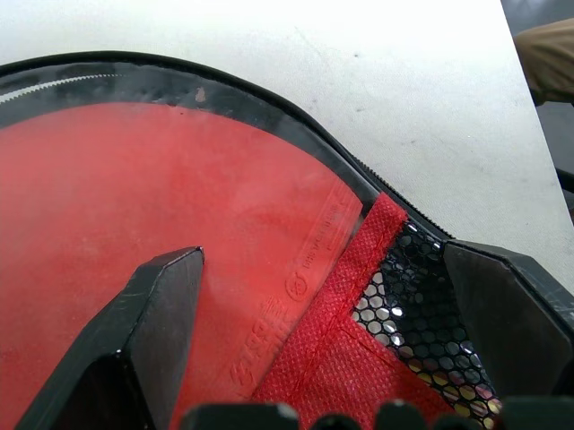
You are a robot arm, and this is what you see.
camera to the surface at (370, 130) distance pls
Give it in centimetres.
I'd estimate 15.5 centimetres.
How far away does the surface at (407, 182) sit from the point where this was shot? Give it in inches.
Approximately 5.6 inches.
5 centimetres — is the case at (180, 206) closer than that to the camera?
nope
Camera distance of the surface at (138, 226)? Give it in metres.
0.113 metres.
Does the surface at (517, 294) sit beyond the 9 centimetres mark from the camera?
nope
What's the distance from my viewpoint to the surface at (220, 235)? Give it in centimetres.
It's about 11.3 centimetres away.
